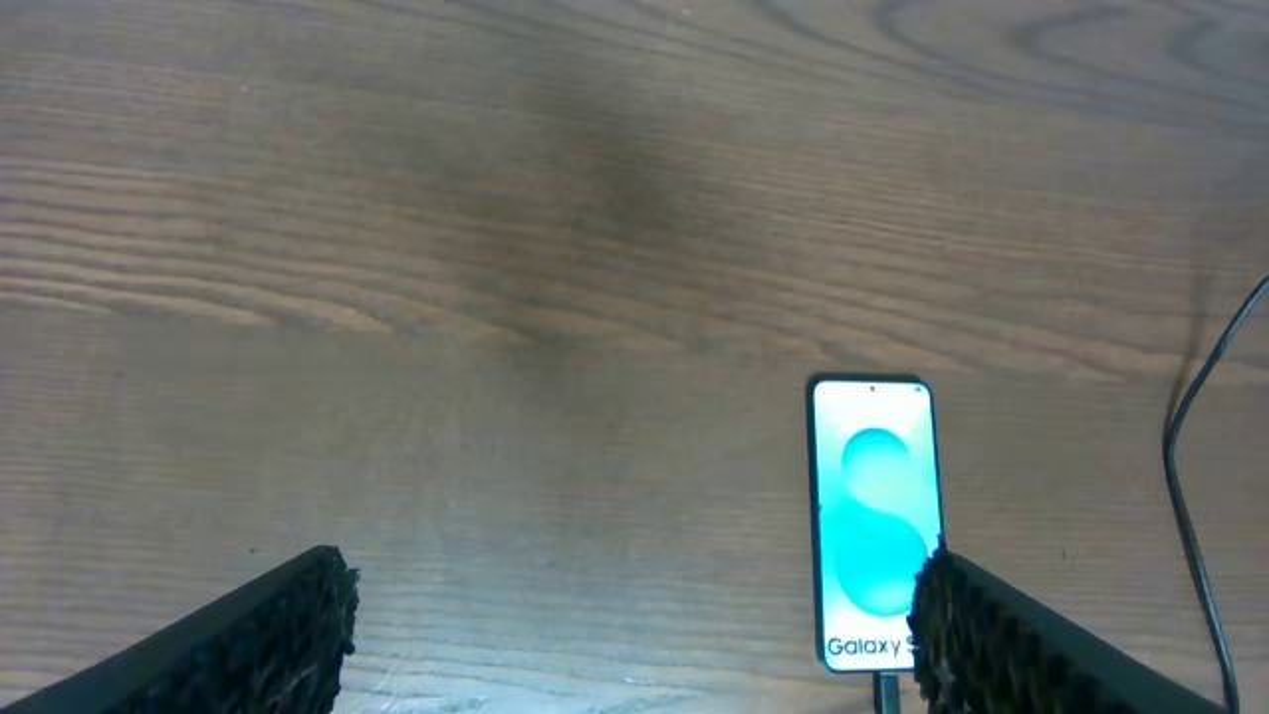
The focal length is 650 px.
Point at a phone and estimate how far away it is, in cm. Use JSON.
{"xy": [869, 409], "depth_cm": 36.7}
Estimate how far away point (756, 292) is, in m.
0.380
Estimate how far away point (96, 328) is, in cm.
31.9
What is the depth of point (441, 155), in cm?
36.7
